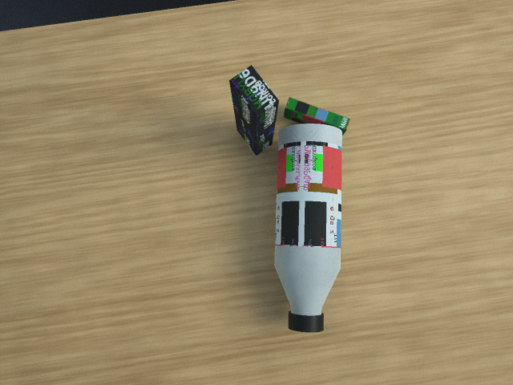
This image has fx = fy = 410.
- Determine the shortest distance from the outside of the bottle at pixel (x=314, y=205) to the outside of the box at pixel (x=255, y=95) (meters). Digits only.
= 0.005
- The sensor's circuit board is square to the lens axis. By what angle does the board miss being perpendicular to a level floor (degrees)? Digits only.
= 83
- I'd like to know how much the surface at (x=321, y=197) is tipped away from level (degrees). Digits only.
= 14
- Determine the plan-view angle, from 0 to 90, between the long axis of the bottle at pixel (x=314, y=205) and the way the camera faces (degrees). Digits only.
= 1
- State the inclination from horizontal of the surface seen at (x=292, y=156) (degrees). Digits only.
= 38
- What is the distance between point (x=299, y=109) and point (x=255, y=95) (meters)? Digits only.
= 0.106
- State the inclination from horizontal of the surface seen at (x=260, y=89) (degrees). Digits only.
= 0
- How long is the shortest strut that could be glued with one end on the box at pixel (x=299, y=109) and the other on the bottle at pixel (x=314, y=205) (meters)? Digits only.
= 0.005
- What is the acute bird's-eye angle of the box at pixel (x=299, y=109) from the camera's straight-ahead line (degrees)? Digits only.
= 71
